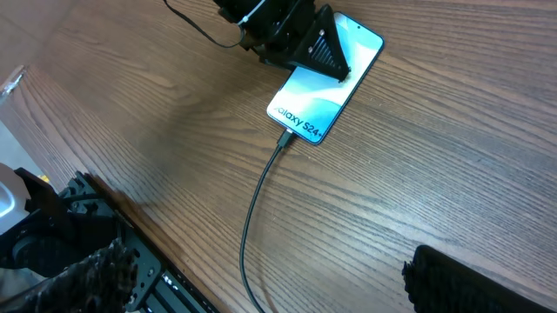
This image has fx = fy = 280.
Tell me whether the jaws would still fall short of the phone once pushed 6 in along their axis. Yes
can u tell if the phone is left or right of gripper Right
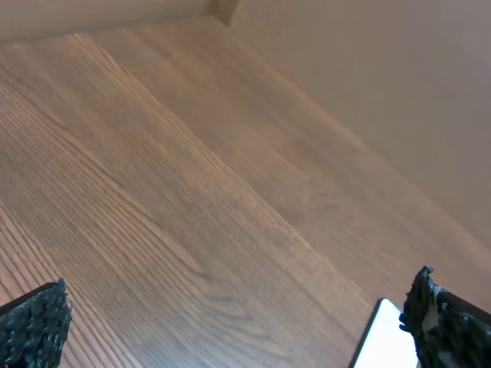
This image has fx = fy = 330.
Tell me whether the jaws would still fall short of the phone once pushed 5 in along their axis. Yes
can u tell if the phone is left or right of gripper Right
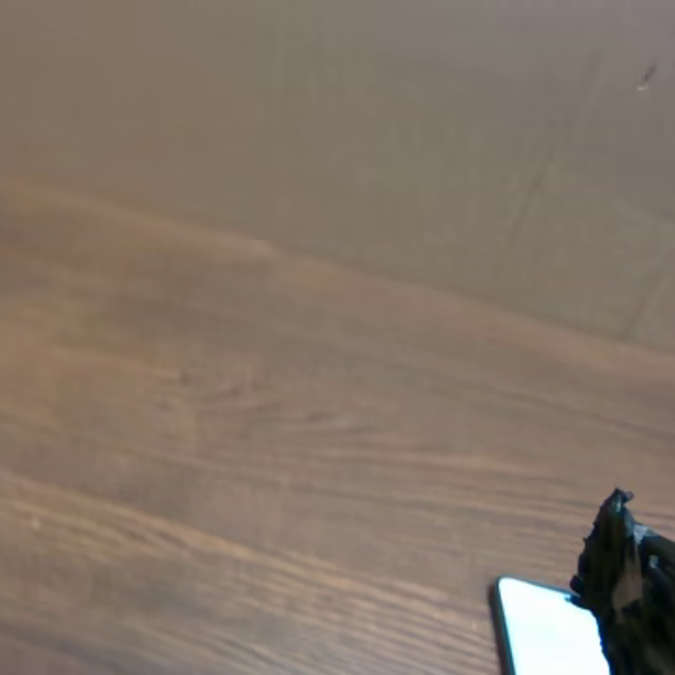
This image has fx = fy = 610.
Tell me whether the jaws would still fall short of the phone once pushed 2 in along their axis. Yes
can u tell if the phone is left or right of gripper Right
